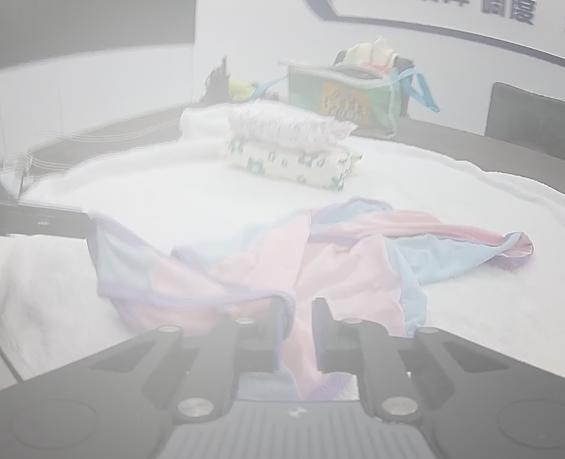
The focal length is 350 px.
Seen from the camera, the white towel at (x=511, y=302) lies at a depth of 0.23 m.
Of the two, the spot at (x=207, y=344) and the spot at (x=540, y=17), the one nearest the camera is the spot at (x=207, y=344).
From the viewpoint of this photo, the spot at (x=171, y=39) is 2.34 m away.
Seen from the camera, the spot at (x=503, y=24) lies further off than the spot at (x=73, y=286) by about 1.34 m.
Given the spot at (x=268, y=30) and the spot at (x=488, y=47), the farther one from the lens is the spot at (x=268, y=30).
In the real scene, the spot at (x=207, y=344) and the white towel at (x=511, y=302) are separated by 0.25 m, point to point.
